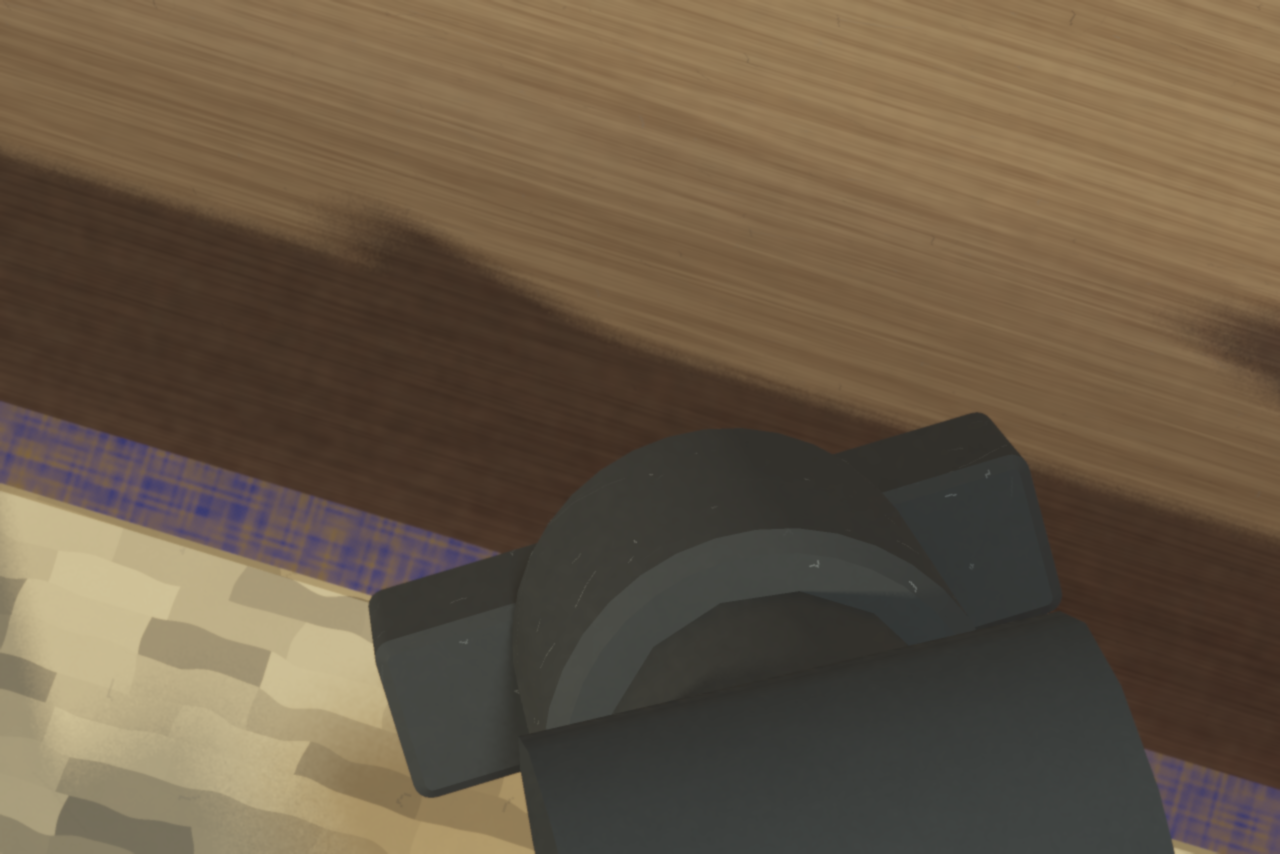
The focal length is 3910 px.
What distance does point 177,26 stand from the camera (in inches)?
37.65

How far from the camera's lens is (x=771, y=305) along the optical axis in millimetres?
1060

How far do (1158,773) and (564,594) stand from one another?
3.554 feet

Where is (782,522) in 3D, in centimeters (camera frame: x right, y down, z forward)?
(2.1, 1.4, 58.4)

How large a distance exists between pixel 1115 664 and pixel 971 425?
2.644ft

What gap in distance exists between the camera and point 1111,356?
3.292 feet

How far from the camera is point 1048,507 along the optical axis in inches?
47.92

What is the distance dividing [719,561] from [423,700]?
9.2cm

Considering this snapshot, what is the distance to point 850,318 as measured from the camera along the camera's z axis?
3.437 ft

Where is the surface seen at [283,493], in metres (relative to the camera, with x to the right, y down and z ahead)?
(-0.151, 0.028, 1.654)

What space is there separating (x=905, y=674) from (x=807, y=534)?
2.99 inches

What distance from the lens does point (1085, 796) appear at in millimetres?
489

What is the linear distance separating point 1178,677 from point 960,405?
0.374m

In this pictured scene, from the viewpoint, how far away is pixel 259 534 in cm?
165.0

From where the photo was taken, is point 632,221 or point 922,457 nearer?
point 922,457

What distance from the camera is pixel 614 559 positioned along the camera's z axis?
59.6cm

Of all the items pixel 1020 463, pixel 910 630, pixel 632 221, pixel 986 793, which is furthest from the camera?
pixel 632 221

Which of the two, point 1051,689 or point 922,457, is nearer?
point 1051,689

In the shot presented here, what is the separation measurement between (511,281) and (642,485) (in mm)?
510

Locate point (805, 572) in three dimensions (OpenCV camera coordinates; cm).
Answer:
(2.4, 2.2, 57.9)

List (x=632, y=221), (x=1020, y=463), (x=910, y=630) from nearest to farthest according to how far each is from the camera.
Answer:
(x=910, y=630) → (x=1020, y=463) → (x=632, y=221)

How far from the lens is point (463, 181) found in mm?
1026
